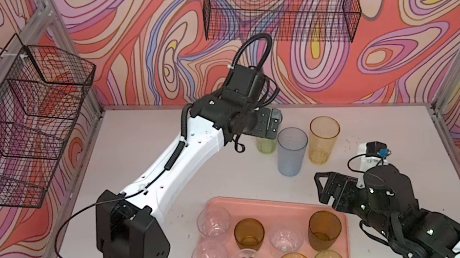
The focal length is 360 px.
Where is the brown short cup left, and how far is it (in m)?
(249, 231), 0.872 m
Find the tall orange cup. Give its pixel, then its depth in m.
(324, 130), 0.989 m
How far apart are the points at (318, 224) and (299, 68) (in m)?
0.531
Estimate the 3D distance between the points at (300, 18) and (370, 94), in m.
0.397
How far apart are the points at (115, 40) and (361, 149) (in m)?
0.790
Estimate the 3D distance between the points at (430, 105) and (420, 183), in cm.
37.1
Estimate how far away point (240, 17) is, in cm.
102.5
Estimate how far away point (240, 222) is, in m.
0.868
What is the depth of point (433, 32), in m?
1.057
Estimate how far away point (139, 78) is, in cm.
117.3
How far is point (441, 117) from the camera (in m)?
1.268
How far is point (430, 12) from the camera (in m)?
1.015
